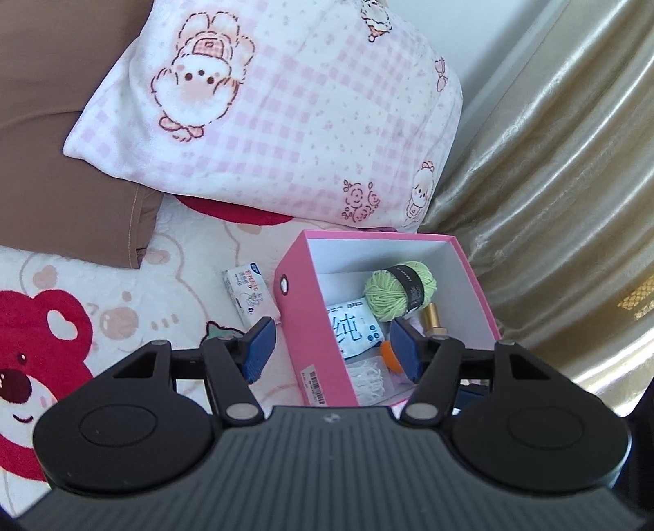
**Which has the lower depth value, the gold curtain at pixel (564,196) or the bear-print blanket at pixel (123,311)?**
the bear-print blanket

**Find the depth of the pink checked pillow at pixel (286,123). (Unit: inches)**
14.5in

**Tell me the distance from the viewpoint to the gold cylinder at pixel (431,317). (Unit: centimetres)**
47.5cm

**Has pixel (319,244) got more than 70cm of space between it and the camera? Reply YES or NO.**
NO

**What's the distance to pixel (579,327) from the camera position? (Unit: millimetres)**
512mm

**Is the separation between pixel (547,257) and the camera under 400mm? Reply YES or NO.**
NO

